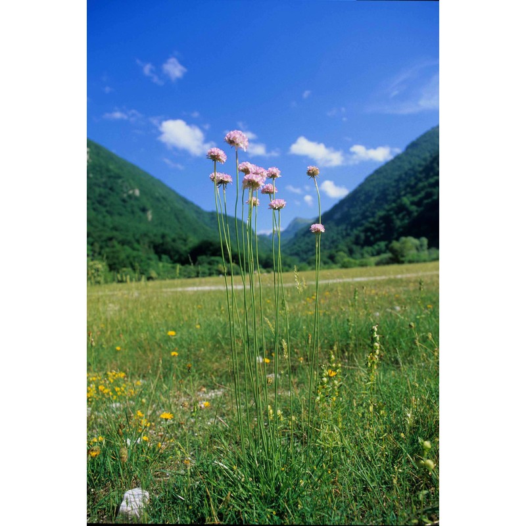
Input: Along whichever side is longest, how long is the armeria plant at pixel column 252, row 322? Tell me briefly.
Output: 42.0 centimetres.
